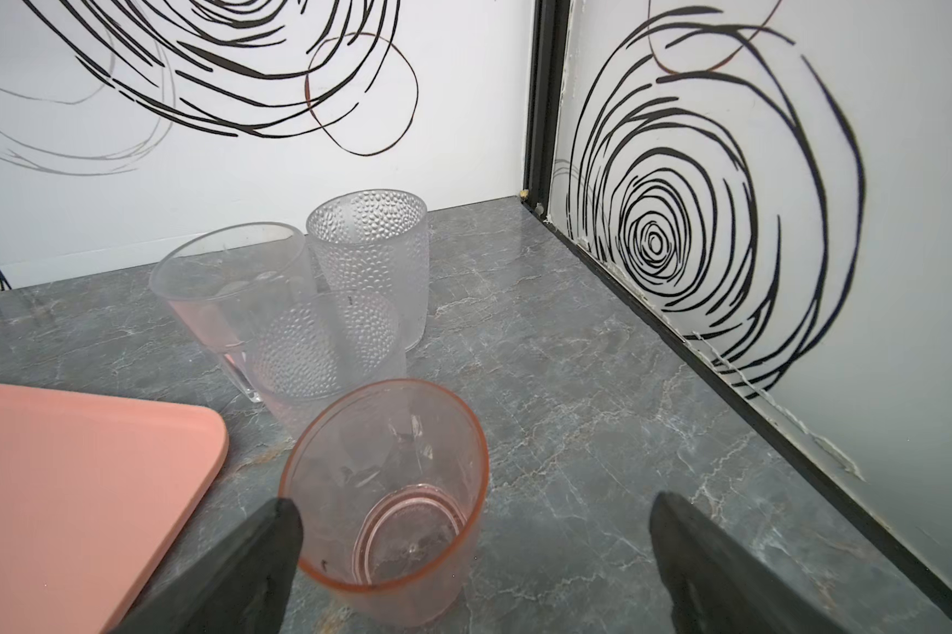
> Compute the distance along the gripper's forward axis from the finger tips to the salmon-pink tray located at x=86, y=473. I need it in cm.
9.2
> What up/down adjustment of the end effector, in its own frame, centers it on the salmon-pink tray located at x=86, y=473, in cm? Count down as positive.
9.4
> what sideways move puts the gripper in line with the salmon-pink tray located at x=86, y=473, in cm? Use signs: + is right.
-22.6
